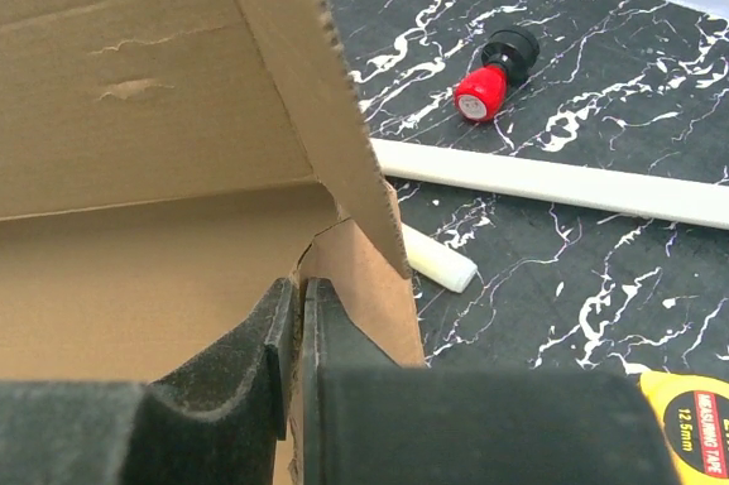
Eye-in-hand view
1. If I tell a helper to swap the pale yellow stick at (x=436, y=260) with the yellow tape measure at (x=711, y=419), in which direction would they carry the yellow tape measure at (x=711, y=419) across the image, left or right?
left
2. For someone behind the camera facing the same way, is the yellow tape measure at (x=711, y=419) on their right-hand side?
yes
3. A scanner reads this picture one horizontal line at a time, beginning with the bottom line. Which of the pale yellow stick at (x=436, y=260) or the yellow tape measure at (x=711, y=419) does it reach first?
the yellow tape measure
